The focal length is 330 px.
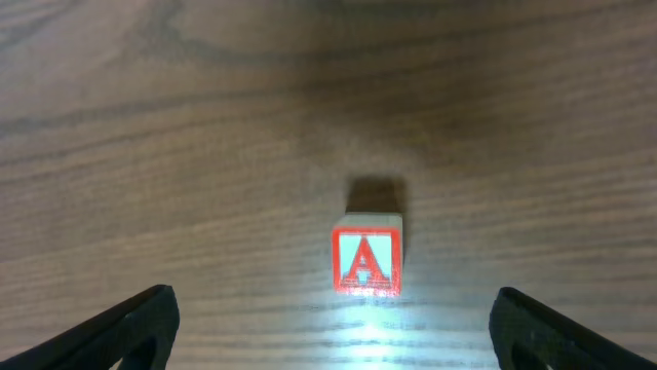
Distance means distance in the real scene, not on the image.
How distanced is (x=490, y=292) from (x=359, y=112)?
0.110m

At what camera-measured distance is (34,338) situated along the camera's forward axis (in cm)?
23.6

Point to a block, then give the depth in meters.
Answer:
(369, 261), 0.144 meters

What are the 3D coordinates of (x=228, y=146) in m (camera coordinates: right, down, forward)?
(-0.058, -0.022, 0.188)

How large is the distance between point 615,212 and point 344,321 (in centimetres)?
13.9

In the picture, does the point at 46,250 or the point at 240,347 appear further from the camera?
the point at 46,250

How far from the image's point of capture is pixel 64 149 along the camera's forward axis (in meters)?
0.215

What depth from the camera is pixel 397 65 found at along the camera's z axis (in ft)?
0.536

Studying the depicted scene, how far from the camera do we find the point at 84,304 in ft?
0.731

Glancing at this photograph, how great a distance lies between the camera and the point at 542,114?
15.1cm

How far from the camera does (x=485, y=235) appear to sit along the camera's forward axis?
16.1 centimetres

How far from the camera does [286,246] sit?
0.185 metres

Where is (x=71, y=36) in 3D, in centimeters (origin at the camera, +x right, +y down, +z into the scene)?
(-16.2, -9.3, 20.6)

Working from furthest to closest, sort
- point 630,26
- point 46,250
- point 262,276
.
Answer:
1. point 46,250
2. point 262,276
3. point 630,26

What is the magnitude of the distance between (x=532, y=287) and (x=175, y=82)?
21.8cm

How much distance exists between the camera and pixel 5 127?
8.84 inches

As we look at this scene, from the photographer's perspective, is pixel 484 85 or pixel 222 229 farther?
pixel 222 229

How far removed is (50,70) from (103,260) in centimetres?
12.7
